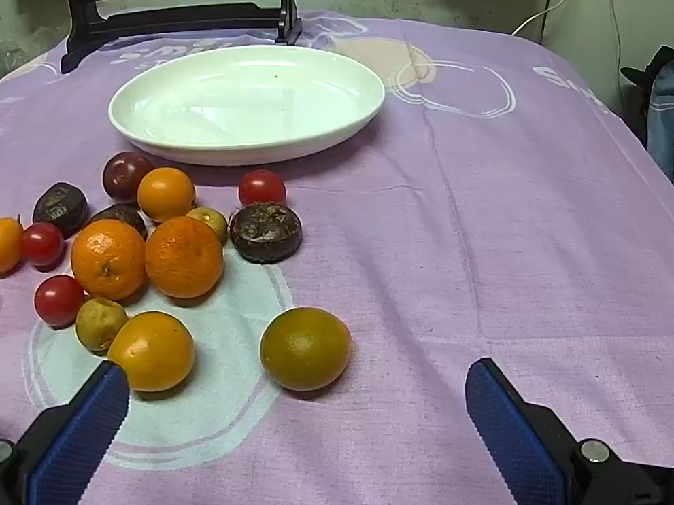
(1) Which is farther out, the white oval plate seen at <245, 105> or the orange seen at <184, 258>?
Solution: the white oval plate
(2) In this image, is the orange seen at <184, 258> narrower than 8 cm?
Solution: yep
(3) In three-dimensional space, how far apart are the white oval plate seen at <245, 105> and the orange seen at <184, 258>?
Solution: 23.5 cm
